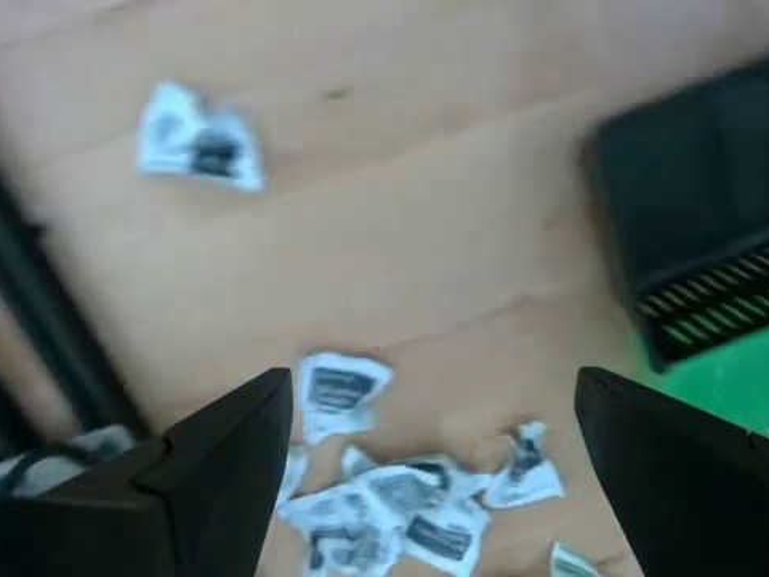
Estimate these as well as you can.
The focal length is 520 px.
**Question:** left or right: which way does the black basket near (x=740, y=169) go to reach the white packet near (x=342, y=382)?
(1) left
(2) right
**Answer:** (1) left

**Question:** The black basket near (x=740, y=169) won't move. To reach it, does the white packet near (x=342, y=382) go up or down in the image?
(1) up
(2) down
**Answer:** (1) up

